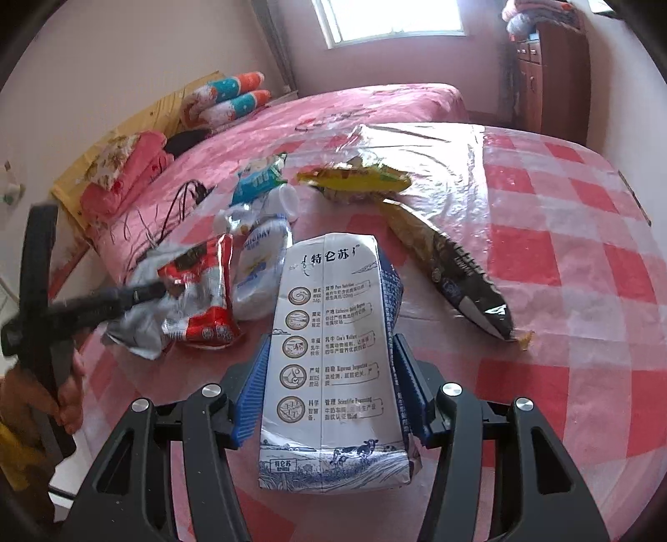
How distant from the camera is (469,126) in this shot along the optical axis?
308mm

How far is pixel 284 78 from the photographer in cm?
221.6

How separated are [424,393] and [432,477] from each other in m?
0.05

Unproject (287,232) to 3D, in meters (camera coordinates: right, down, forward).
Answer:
(-0.038, -0.033, 0.191)

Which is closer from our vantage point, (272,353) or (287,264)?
(272,353)

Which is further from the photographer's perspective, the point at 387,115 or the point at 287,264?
the point at 387,115

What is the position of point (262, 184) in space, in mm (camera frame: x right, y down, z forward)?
(-82, -101, 265)

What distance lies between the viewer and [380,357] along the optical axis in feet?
0.32

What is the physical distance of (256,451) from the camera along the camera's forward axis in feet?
0.36

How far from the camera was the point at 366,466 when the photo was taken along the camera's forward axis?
69 mm

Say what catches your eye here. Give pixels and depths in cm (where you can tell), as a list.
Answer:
- white milk carton (334, 363): 10.0 cm
- yellow wrapper (359, 184): 21.0 cm
- checked table (584, 259)
- squashed bottle (261, 271): 17.2 cm
- dark sachet (455, 275): 13.1 cm
- red wrapper (200, 296): 16.8 cm

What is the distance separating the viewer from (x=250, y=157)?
0.78 metres

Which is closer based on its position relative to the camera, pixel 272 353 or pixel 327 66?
pixel 272 353

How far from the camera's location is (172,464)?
0.349ft

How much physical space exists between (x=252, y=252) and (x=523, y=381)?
0.20 metres

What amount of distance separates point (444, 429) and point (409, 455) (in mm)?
19

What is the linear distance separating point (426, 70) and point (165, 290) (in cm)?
258.6

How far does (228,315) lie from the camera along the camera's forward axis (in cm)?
15.8
